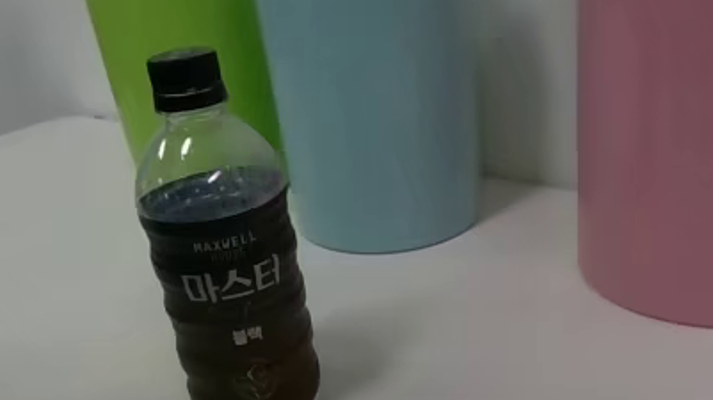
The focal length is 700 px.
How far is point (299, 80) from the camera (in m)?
0.47
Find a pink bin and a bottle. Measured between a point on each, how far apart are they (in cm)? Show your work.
Pink bin: at (685, 22), depth ≈ 32.0 cm
Bottle: at (214, 212), depth ≈ 29.2 cm
Gap in the image plane ≈ 22.9 cm
Depth gap = 32.0 - 29.2 = 2.8 cm
Straight-line distance = √(gap in the image plane² + depth gap²) = √(22.9² + 2.8²) = 23.1 cm
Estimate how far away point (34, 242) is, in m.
0.61
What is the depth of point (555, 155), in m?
0.58
